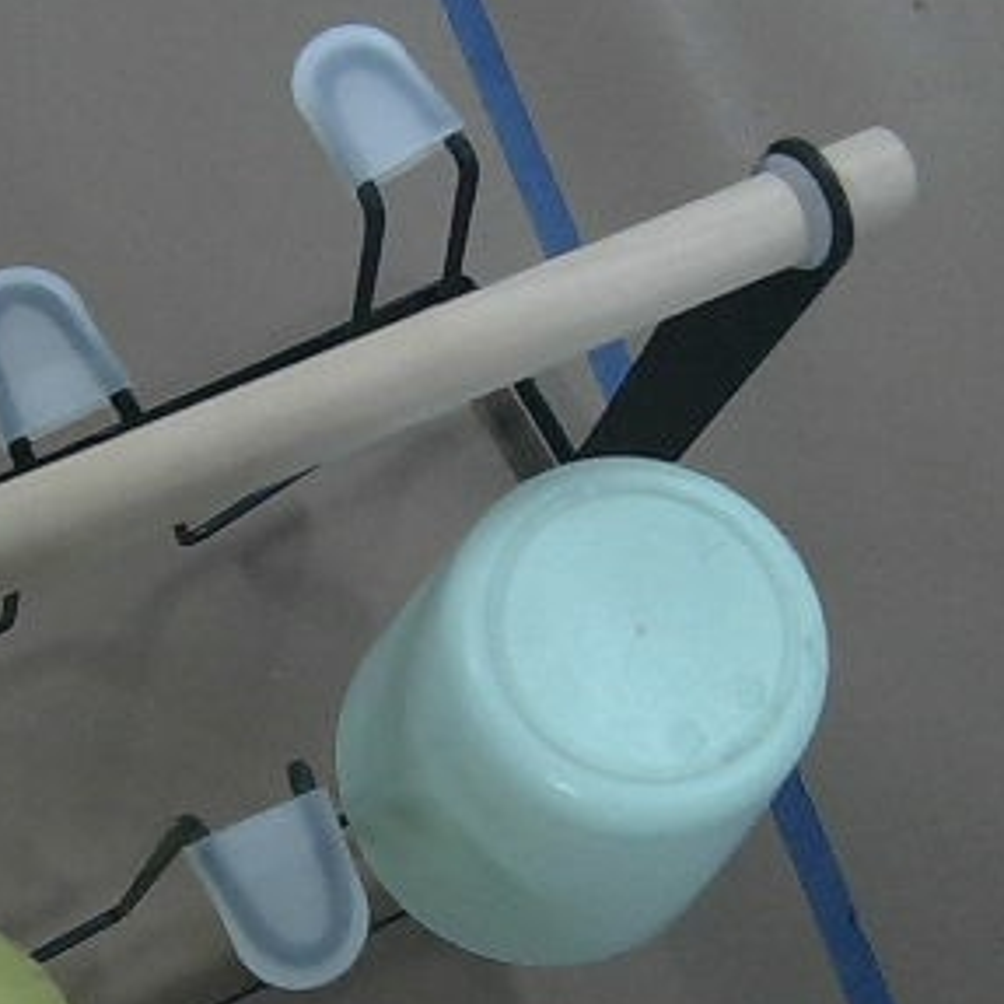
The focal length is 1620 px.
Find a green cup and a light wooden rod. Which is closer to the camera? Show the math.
Green cup: at (592, 715), depth ≈ 23.0 cm
Light wooden rod: at (71, 512), depth ≈ 20.9 cm
Comparison: 20.9 < 23.0
Closer to the camera: light wooden rod
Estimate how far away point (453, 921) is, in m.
0.29
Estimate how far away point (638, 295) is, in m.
0.22
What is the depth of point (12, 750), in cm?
37.6
